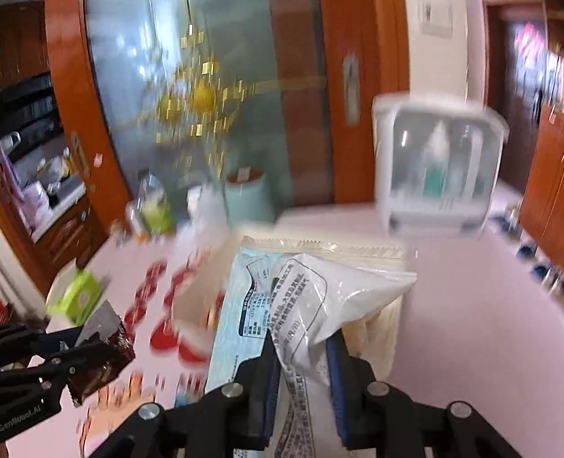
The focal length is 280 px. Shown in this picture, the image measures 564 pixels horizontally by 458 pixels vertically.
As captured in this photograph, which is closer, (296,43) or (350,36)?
(350,36)

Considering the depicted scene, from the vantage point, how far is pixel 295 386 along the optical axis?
0.103 m

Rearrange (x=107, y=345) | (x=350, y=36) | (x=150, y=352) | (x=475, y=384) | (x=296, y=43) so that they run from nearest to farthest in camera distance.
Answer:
(x=107, y=345) < (x=475, y=384) < (x=150, y=352) < (x=350, y=36) < (x=296, y=43)

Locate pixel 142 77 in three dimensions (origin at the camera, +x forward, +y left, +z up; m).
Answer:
(0.576, 0.366, 0.406)

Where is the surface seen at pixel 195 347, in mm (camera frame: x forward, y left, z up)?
(382, 137, -178)

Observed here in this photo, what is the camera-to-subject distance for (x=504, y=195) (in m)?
2.058

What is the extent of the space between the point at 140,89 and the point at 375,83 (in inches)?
22.85

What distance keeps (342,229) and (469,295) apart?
321 millimetres

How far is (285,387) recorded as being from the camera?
0.341 ft

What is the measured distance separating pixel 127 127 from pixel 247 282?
70.9 centimetres

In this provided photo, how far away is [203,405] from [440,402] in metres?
0.354

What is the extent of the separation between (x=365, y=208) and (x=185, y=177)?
1.634 feet

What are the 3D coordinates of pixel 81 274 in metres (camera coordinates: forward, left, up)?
(0.520, 0.475, -0.089)

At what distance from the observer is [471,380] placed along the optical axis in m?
0.278

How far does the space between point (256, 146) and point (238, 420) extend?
0.675 meters

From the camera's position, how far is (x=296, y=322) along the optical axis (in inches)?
4.61

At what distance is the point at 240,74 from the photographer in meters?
0.577

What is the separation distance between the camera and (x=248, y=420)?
0.066 metres

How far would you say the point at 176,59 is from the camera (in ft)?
1.810

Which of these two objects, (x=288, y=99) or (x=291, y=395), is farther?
(x=288, y=99)

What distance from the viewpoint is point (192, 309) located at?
41.4 cm

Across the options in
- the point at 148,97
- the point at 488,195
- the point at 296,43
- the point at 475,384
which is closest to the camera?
the point at 475,384

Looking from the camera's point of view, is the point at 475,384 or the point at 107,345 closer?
the point at 107,345
